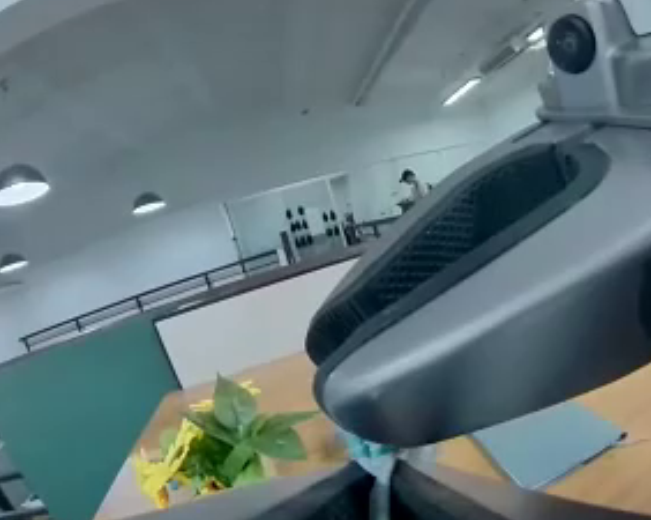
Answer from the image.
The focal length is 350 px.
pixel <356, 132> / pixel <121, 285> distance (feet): 15.2
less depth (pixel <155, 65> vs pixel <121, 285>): pixel <155, 65>
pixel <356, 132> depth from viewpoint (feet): 18.2
